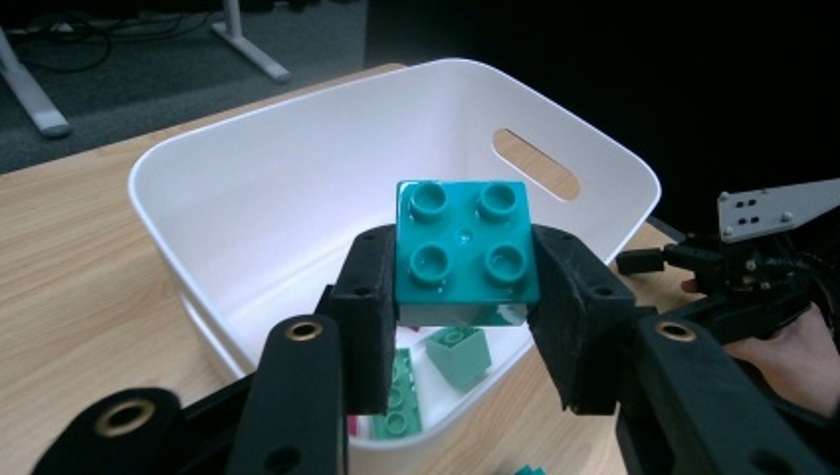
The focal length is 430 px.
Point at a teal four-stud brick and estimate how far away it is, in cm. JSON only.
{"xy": [466, 254], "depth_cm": 9.8}
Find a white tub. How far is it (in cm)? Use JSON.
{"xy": [246, 187], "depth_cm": 25.4}
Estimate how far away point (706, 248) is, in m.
0.37
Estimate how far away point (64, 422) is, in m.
0.24
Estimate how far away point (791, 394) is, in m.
0.33
